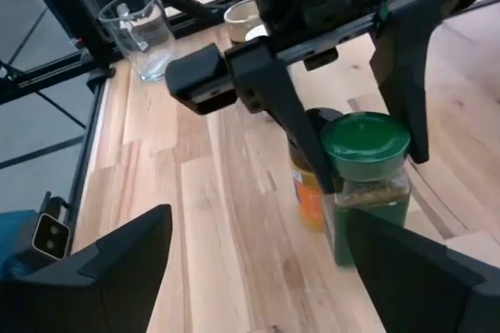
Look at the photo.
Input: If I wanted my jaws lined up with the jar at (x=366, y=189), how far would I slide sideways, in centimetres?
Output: I'd say 6.1 centimetres to the right.
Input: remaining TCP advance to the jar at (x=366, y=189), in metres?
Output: Around 0.052 metres forward.
